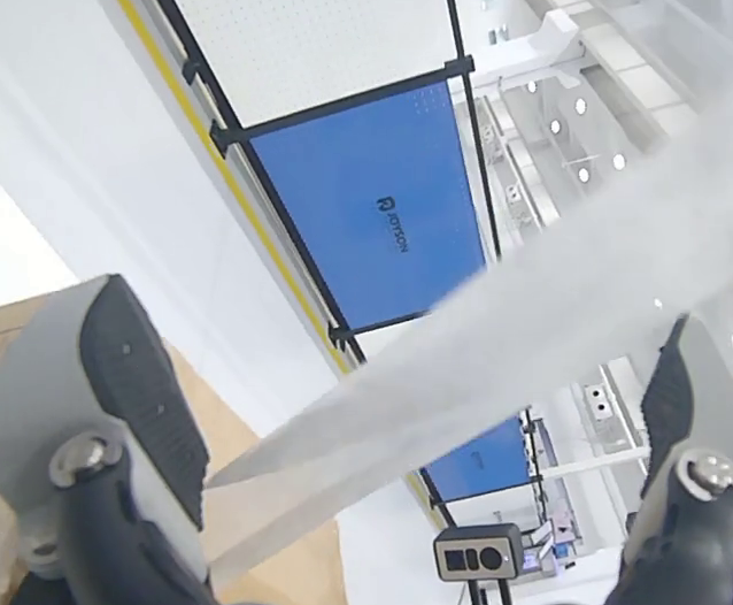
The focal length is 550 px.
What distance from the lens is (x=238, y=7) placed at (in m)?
2.049

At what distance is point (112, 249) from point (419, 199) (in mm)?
1488

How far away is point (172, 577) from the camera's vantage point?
0.072 meters

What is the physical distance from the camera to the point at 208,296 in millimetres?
2057

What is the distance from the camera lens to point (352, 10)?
2.052 metres

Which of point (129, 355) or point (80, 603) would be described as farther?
point (129, 355)

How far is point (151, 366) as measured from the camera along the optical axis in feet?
0.343

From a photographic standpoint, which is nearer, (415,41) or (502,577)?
(502,577)

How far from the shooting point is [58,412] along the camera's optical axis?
85 millimetres

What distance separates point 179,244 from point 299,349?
1.030m

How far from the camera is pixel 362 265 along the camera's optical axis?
2.947 m

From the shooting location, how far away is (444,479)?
15.657 ft

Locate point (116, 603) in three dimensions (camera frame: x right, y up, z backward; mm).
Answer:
(-30, -36, -68)

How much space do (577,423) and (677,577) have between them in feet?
21.950

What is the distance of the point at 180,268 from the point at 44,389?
193.3cm

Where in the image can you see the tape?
(577, 283)

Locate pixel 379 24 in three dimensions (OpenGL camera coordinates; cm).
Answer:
(5.1, 107.2, -208.4)

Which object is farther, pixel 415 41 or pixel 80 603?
pixel 415 41
